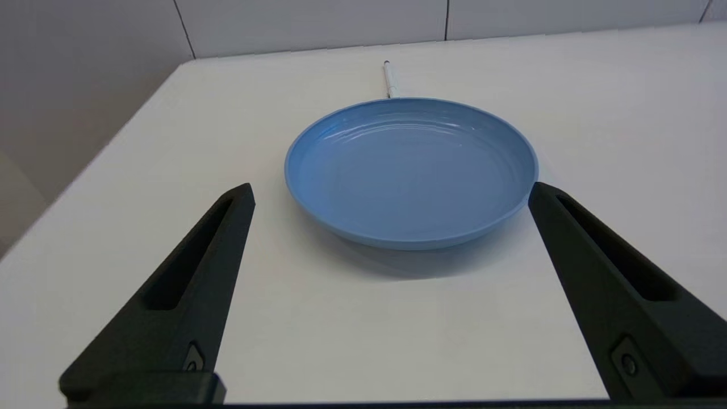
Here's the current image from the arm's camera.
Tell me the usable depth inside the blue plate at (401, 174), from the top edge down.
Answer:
approx. 2.4 cm
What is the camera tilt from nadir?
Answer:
approx. 49 deg
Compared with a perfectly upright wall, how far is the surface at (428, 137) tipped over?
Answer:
approx. 85 deg
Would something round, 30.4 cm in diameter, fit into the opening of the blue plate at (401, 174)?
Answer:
no
